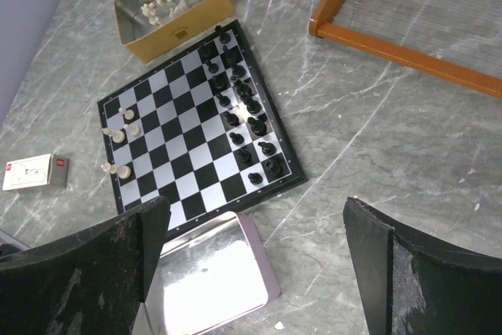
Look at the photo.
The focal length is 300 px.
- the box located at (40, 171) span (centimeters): 11.2
